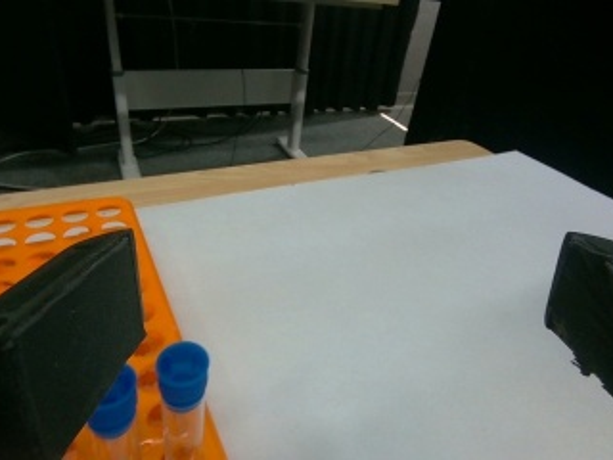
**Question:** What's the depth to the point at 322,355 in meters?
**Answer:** 0.281

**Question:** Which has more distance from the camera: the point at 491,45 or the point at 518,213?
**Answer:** point at 491,45

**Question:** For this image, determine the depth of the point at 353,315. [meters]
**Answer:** 0.316

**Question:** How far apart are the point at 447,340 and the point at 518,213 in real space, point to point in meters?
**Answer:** 0.254

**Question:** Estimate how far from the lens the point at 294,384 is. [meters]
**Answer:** 0.259

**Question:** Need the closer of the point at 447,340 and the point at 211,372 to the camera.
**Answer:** point at 211,372

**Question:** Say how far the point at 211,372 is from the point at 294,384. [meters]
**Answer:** 0.052

